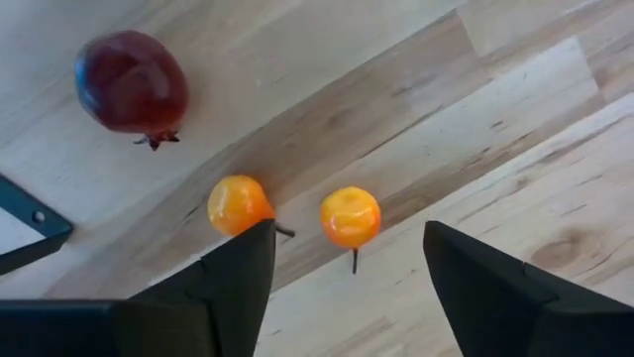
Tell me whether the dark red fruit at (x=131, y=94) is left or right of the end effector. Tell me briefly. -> Left, no doubt.
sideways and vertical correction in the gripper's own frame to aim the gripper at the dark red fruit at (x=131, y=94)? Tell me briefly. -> It's 9.3 centimetres to the left and 4.3 centimetres up.
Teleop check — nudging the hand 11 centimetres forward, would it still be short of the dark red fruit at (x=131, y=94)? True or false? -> false
